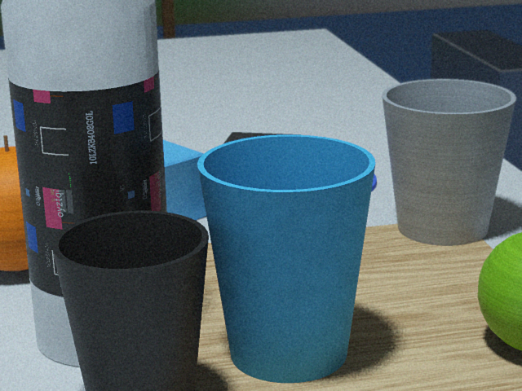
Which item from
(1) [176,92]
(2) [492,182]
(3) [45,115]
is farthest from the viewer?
(1) [176,92]

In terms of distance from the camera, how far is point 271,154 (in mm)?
571

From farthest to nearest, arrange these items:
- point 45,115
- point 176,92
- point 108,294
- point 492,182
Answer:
point 176,92
point 492,182
point 45,115
point 108,294

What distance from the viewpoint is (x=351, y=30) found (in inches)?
192.55

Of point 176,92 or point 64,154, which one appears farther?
point 176,92

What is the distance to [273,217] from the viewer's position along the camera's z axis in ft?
1.626

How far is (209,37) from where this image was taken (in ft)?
4.341

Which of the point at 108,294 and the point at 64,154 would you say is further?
the point at 64,154

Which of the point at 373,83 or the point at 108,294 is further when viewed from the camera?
the point at 373,83

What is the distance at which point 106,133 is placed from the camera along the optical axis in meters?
0.516

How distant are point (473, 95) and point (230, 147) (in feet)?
0.778

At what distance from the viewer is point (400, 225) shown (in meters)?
0.717

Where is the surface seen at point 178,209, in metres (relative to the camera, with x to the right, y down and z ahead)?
(-0.058, 0.010, 0.737)

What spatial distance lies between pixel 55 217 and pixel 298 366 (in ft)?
0.470

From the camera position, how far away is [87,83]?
0.506 m

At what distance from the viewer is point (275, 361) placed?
0.534m

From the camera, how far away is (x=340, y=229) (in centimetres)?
50.8

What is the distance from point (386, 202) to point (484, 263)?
219mm

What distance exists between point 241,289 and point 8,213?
0.184 meters

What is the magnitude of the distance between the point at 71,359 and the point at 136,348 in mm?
97

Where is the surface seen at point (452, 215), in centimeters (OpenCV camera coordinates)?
(12.4, 1.3, 68.8)

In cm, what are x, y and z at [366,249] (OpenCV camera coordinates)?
(6.9, 3.6, 69.6)
